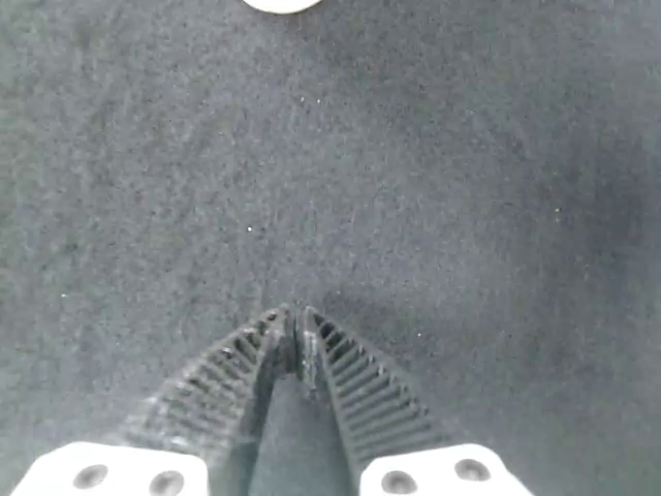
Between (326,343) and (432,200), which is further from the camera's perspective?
(432,200)

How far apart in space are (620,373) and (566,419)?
0.89 inches

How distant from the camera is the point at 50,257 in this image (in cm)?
13.5

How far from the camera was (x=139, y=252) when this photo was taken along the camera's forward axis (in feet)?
0.451

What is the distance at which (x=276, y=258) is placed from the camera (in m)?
0.141

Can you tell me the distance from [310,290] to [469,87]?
83 millimetres

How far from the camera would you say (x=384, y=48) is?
5.91 inches

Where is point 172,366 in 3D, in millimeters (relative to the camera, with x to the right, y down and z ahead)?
(-43, 35, 133)

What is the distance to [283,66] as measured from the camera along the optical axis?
0.147 metres

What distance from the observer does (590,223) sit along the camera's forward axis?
0.154 meters

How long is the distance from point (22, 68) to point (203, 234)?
74mm

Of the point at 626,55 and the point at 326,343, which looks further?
the point at 626,55

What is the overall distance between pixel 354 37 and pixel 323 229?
6.2cm

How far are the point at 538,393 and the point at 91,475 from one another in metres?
0.125

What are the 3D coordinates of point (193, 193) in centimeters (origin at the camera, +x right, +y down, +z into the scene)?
(-3.9, -1.4, 14.1)

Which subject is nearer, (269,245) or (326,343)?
(326,343)

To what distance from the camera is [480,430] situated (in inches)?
5.58

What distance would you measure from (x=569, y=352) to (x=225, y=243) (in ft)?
0.368

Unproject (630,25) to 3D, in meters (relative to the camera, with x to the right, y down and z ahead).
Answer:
(0.101, -0.071, 0.153)

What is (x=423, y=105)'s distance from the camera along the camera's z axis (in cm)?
15.0

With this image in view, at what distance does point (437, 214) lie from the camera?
0.490ft
